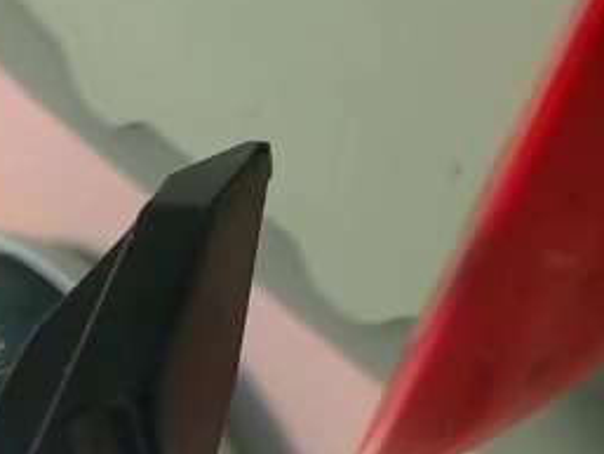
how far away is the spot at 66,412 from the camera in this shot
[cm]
8.2 cm
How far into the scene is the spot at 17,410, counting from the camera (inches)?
3.3 in
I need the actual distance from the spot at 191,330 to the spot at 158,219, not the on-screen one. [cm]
1.5 cm
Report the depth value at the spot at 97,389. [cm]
8.4 cm
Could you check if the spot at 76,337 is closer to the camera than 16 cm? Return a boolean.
true
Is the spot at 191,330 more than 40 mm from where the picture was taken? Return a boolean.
true
